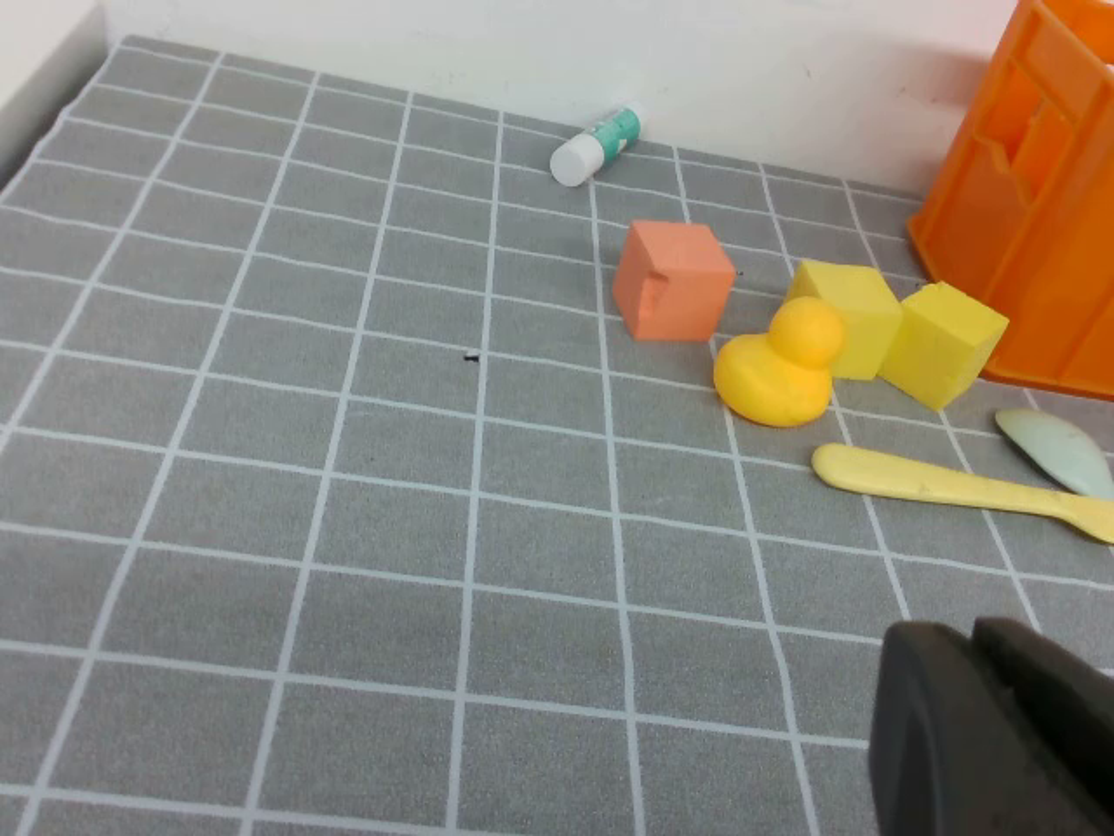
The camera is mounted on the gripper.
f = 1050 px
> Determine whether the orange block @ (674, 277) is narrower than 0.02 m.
No.
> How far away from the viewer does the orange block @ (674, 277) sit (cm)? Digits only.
42.7
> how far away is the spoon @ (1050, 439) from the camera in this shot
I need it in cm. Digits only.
43.5
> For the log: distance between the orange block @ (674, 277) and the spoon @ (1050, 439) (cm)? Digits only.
16.9
